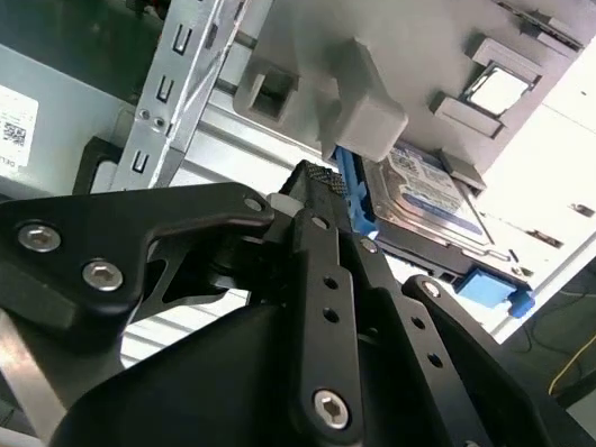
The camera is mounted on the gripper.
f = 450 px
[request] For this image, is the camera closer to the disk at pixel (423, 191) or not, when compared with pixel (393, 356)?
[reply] No
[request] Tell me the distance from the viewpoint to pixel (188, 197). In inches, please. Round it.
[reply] 4 inches
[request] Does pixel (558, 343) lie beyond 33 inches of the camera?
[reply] Yes
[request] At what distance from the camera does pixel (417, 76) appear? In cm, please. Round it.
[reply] 34 centimeters
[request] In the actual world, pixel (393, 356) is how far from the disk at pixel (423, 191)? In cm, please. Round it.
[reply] 22 centimeters
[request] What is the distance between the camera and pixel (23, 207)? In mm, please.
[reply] 75 millimeters
